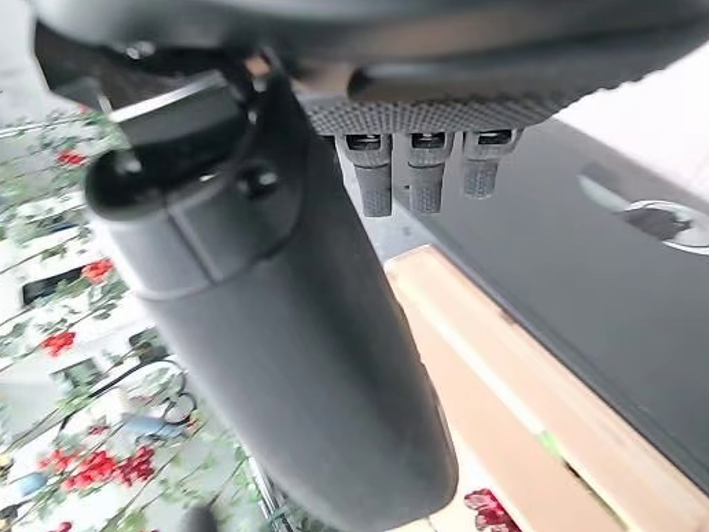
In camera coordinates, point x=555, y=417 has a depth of 374mm.
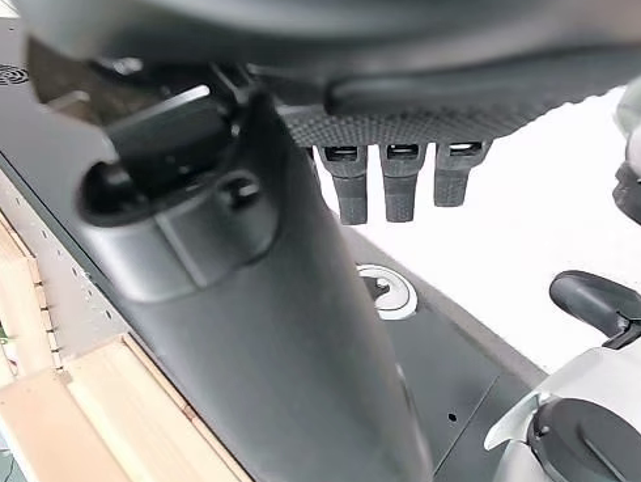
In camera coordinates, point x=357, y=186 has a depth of 161mm.
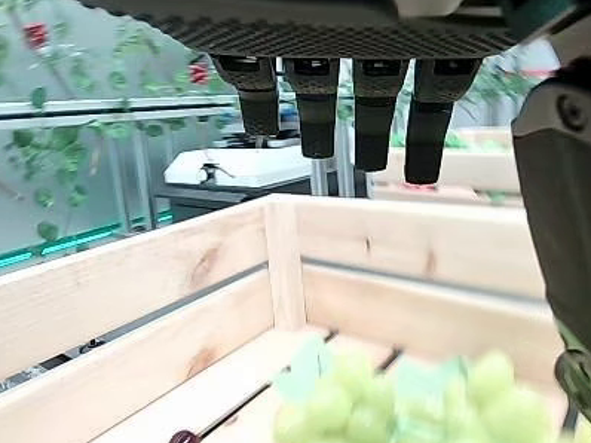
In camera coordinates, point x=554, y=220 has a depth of 74mm.
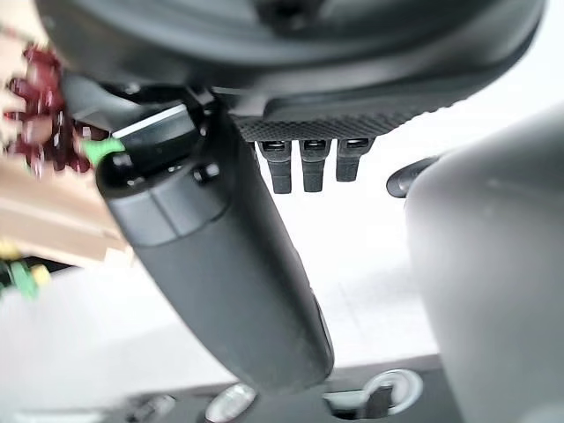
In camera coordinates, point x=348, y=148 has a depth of 130mm.
